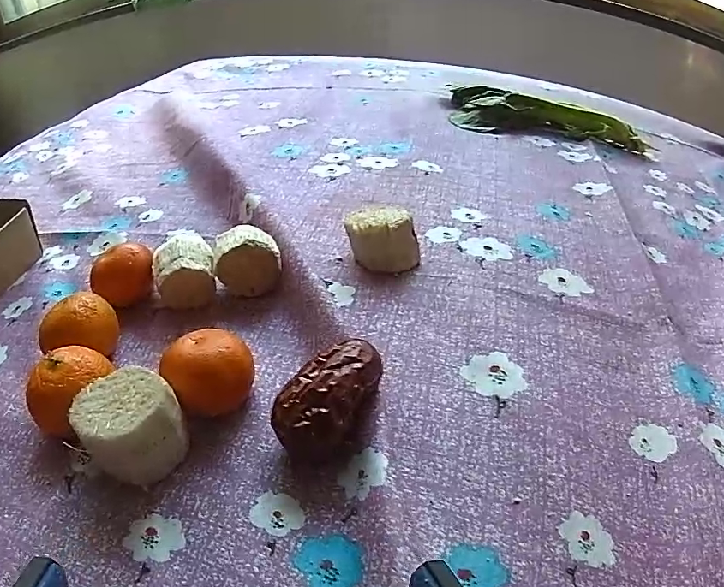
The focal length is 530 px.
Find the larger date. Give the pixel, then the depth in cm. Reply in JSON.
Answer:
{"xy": [326, 390], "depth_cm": 16.1}

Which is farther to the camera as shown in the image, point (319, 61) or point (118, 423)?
point (319, 61)

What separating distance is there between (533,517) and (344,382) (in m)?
0.075

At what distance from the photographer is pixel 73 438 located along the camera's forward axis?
170 mm

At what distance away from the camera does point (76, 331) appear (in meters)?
0.190

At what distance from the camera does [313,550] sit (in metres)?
0.141

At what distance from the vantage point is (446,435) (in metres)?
0.177

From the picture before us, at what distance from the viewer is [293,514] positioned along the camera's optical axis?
0.495 ft

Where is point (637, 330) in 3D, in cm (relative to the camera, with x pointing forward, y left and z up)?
(22.6, -13.1, -0.9)

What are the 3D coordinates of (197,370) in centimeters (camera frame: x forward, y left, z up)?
(17.2, 5.6, -2.6)

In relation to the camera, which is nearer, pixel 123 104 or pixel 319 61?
pixel 123 104

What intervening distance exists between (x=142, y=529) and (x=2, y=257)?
0.212 metres

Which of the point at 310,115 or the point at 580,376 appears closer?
the point at 580,376

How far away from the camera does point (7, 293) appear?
26.1 cm

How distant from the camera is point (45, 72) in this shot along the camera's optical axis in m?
1.500

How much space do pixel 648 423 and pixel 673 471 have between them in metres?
0.023

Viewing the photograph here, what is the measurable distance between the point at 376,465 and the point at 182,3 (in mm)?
1498

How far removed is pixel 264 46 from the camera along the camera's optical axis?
1.299 metres
